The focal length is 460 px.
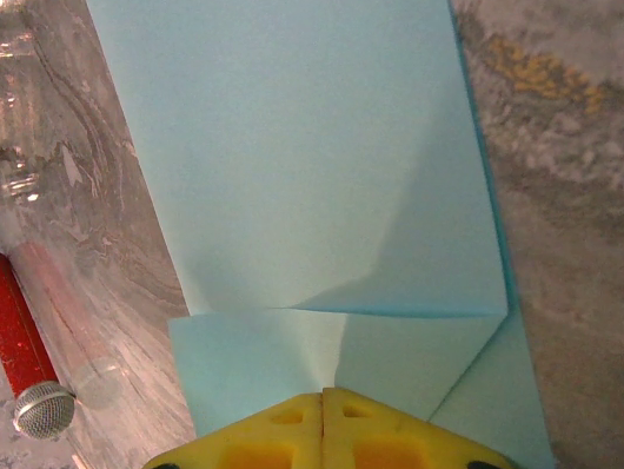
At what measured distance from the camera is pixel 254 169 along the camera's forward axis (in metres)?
0.090

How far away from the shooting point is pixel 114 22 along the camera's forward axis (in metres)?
0.118

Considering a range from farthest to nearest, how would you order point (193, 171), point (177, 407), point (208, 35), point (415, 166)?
point (177, 407) → point (193, 171) → point (208, 35) → point (415, 166)

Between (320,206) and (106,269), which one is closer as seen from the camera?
(320,206)

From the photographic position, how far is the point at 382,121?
63 millimetres

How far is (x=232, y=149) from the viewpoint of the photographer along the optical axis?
0.093m

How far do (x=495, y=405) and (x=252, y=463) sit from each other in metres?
0.038

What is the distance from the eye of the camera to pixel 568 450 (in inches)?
2.20

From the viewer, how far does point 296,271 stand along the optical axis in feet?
0.295

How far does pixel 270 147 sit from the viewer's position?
0.084 m

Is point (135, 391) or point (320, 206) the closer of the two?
point (320, 206)

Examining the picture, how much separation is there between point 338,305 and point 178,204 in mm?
60

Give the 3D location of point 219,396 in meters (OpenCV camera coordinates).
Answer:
(-0.028, 0.050, 0.141)

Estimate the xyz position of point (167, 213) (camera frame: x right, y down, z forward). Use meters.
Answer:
(-0.040, -0.006, 0.130)

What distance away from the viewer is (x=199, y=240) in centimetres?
11.9

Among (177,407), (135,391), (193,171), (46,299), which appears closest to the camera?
(193,171)

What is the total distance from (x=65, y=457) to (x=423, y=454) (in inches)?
31.33

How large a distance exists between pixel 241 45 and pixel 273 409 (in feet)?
0.212

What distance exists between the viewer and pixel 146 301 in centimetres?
17.2

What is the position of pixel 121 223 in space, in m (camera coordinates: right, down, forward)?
(-0.068, -0.004, 0.165)

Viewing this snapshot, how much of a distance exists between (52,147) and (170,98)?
0.444 ft

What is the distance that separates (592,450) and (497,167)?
0.117 feet

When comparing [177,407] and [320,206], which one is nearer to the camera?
[320,206]
